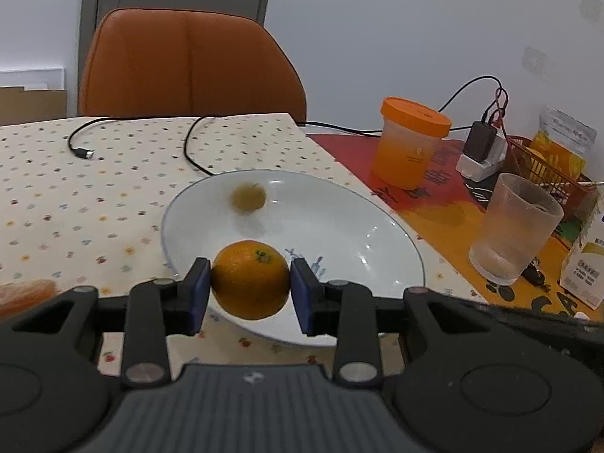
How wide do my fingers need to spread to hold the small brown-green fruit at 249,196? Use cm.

3.3

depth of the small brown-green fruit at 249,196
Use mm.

332

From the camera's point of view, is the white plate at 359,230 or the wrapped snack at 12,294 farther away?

white plate

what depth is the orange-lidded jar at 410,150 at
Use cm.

45.0

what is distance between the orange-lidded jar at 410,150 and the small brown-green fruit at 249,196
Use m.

0.248

